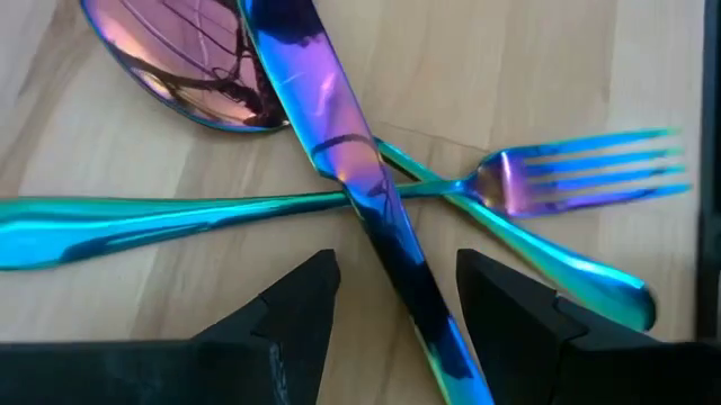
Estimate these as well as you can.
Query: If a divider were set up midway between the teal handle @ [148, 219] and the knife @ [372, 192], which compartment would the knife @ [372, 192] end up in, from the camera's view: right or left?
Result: right
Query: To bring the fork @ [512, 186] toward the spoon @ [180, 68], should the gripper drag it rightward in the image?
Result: no
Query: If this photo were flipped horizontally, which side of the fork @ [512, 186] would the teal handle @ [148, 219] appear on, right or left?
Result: right
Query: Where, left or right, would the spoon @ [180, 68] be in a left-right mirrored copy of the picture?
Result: right
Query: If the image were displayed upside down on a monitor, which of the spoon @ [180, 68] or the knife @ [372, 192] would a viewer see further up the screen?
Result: the knife
